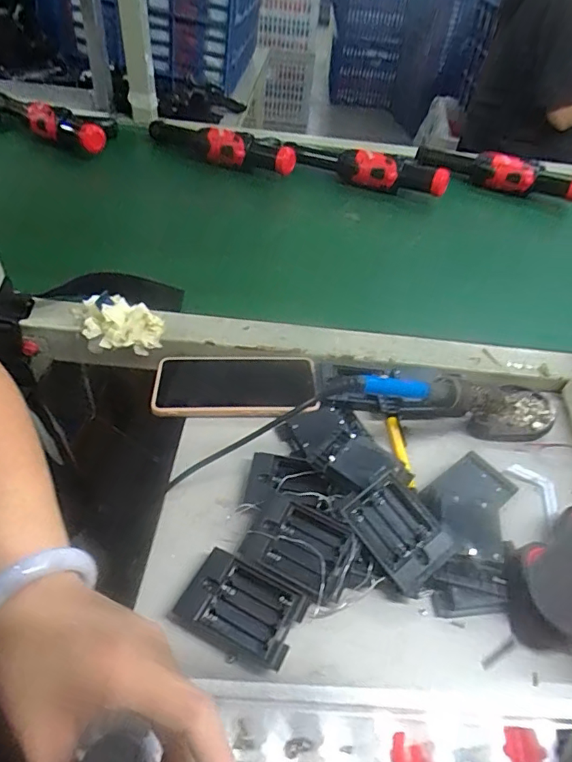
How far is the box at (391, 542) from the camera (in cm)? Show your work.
Edges: (364, 489), (434, 574)
Physical span ~ 8.5 cm
Span in pixels = sqrt((434 - 364)**2 + (574 - 489)**2) = 110 px
Focal length ~ 480 px
Depth = focal length * physical span / span in pixels = 480 * 8.5 / 110 = 37.1 cm
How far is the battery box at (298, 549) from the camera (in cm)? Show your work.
Edges: (254, 518), (349, 575)
Physical span ~ 8.5 cm
Span in pixels = sqrt((349 - 254)**2 + (575 - 518)**2) = 111 px
Depth = focal length * physical span / span in pixels = 480 * 8.5 / 111 = 36.8 cm
